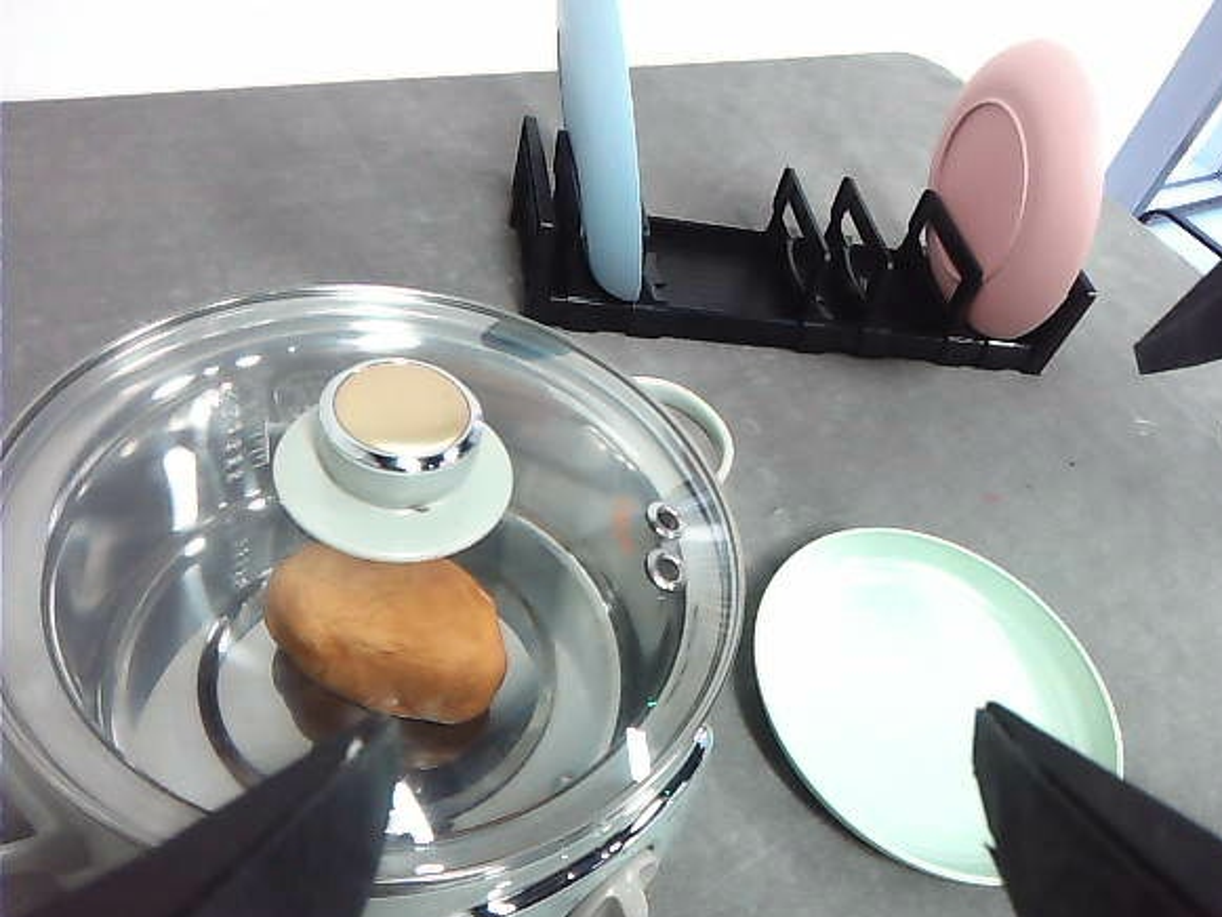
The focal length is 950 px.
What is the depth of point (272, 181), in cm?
65.1
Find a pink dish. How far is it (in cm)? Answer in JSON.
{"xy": [1016, 169], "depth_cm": 63.5}
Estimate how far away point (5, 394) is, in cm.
48.2
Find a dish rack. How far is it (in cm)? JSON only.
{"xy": [791, 284], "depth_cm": 70.3}
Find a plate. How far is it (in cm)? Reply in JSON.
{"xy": [592, 51], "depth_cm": 48.2}
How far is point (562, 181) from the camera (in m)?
0.626
